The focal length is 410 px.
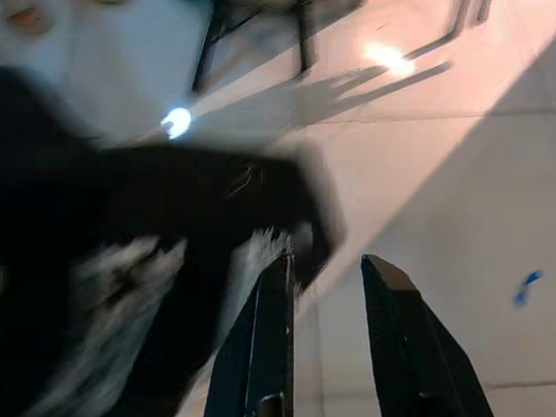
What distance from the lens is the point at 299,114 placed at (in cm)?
91.4

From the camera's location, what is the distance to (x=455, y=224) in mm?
822

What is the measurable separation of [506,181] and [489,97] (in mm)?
219

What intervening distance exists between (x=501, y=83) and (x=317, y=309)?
706 millimetres

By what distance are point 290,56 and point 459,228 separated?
21.79 inches

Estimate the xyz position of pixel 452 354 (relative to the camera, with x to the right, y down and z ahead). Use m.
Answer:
(0.032, 0.027, 0.073)

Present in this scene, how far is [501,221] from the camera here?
0.825m

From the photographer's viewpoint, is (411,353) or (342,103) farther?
(342,103)

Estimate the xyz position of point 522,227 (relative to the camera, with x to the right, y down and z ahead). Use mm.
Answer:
(505, 40, 822)

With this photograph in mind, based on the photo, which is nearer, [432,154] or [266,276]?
[266,276]

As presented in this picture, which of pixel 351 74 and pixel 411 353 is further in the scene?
pixel 351 74

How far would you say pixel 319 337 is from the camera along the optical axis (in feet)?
2.432

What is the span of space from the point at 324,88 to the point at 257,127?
0.186 meters

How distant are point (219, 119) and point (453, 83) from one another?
55.7 cm

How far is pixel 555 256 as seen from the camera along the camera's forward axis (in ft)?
2.641

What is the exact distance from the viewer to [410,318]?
80 millimetres

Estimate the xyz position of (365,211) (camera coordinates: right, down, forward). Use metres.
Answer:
(0.179, 0.006, 0.828)

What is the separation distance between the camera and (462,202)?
33.03 inches

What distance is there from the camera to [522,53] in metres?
1.002

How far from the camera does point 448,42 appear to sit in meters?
1.008

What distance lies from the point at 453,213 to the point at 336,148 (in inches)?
10.98
